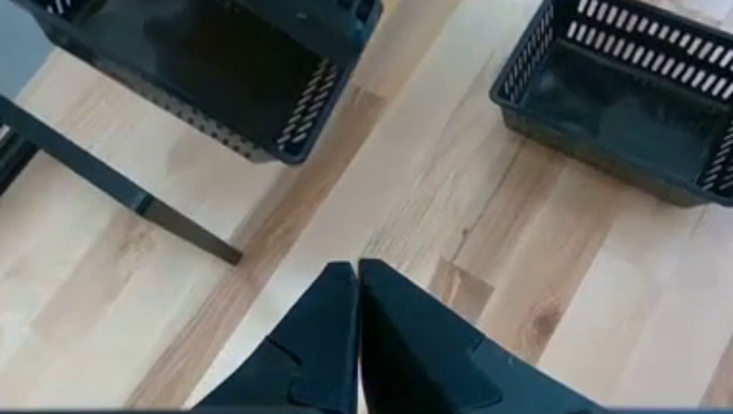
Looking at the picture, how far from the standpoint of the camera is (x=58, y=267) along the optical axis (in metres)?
0.447

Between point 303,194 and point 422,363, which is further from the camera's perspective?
point 303,194

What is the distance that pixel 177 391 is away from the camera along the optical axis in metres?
0.416

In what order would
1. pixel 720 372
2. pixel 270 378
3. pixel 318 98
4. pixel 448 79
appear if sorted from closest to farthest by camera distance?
pixel 270 378
pixel 318 98
pixel 720 372
pixel 448 79

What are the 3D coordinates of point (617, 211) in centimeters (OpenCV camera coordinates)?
(16.7, 0.3, 43.9)

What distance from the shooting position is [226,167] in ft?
1.360

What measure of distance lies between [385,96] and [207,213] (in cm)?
16.7

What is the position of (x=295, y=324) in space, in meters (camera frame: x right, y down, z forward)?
(-0.009, 0.015, 0.079)

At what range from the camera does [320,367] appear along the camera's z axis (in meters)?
0.068

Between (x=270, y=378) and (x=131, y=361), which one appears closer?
(x=270, y=378)

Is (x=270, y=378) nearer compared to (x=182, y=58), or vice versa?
(x=270, y=378)

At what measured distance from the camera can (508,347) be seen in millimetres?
414

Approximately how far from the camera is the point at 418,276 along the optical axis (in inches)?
17.00

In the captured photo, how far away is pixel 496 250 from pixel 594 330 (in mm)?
77

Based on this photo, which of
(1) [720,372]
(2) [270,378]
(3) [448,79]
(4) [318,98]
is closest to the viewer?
(2) [270,378]

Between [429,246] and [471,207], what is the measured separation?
4.1cm

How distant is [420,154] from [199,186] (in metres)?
0.161

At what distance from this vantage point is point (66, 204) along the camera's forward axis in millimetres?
464

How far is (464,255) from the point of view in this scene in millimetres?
435

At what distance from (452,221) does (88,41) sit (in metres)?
0.268

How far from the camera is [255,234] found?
1.469 ft

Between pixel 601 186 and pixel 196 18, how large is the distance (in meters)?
0.293

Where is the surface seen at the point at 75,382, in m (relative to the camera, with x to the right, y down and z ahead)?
(-0.205, 0.124, 0.420)
